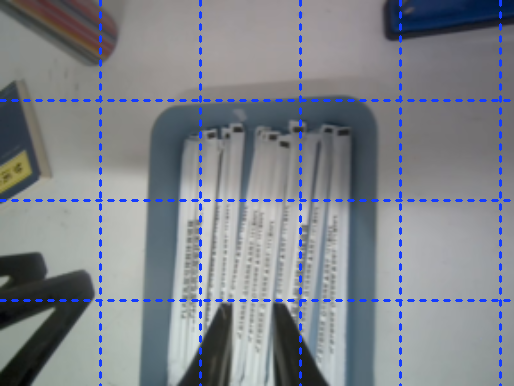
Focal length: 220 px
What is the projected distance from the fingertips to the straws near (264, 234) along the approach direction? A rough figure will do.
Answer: around 0.10 m
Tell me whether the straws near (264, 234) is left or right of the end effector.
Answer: right
